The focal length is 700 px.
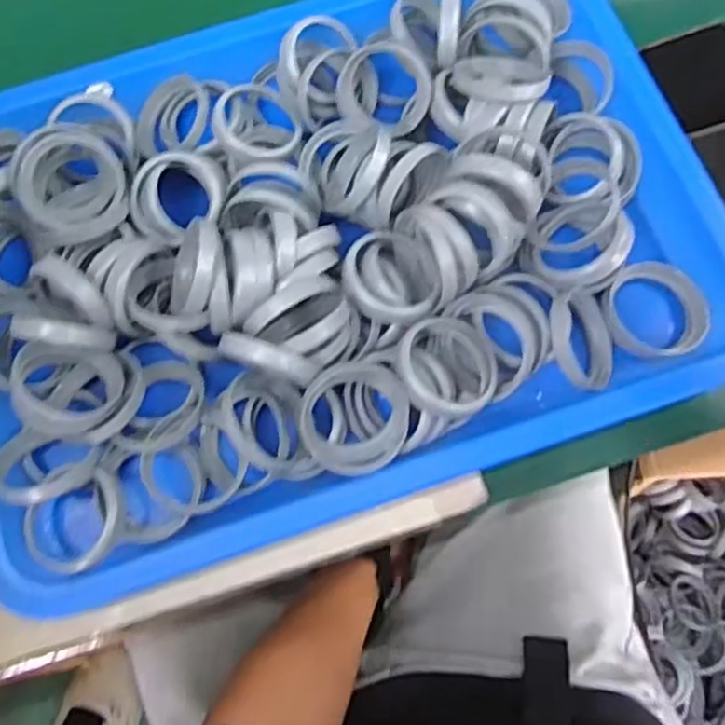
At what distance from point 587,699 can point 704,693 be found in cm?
52.0

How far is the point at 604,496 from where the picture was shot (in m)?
0.593

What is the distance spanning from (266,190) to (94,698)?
0.892m

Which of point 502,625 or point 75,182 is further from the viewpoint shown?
point 502,625

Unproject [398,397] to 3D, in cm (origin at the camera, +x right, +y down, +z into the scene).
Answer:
(1.9, 1.8, 40.2)

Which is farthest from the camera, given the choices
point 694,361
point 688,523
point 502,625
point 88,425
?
point 688,523

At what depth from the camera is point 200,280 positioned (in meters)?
0.377

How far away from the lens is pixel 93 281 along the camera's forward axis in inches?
15.21

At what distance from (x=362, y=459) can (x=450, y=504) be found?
6.4cm

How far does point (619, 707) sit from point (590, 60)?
0.452 meters

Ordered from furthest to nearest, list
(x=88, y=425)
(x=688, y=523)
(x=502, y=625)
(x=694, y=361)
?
(x=688, y=523)
(x=502, y=625)
(x=694, y=361)
(x=88, y=425)

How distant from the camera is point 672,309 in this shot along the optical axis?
452 mm

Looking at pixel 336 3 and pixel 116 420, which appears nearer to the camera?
pixel 116 420

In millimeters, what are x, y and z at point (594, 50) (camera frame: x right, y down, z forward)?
(157, -212, 466)

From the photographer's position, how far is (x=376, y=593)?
22.20 inches

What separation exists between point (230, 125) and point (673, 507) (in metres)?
0.769

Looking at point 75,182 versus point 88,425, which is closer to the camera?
point 88,425

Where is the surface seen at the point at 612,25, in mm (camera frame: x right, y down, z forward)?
(168, -228, 462)

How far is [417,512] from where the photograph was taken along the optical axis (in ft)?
1.413

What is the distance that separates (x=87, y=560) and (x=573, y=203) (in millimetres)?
360

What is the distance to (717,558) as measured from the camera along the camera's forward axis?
933 millimetres

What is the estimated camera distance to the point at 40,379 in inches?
16.16

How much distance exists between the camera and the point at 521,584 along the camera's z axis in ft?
1.844
